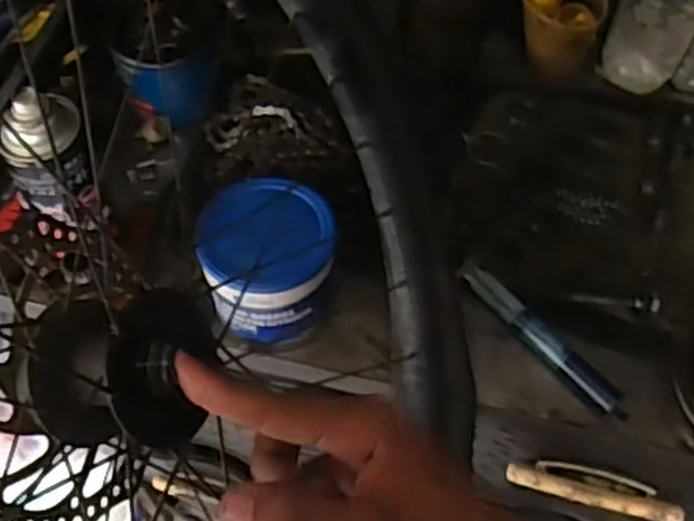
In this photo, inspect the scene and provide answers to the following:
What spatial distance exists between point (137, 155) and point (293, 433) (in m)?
0.488

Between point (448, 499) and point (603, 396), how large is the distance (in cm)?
34.6

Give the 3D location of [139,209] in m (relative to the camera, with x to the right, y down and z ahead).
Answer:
(-0.185, -0.046, 0.704)

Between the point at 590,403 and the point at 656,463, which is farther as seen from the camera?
the point at 656,463

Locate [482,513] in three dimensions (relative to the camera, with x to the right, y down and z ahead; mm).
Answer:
(50, 94, 310)

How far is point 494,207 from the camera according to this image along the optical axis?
70.6 centimetres

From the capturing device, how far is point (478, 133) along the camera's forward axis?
29.73 inches

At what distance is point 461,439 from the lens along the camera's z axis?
588mm

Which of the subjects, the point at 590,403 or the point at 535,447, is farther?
the point at 535,447

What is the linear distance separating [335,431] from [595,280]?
1.350 ft

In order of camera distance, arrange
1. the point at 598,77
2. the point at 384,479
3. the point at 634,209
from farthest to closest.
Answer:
the point at 598,77
the point at 634,209
the point at 384,479

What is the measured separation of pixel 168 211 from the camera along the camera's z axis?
724 millimetres

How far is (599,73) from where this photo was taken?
0.795m

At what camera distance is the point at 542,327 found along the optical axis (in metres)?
0.639

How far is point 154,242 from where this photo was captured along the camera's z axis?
704 mm

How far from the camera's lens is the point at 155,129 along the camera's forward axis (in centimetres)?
74.1

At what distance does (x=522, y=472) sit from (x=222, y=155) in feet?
1.260

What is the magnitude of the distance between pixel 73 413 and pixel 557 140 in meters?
0.535

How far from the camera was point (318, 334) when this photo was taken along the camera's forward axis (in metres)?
0.663

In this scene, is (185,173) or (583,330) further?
(185,173)

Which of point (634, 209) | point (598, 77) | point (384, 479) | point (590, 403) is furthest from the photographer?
point (598, 77)

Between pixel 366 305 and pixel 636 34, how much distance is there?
34.3 centimetres

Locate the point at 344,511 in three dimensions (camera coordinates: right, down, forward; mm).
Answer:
(-1, 92, 301)
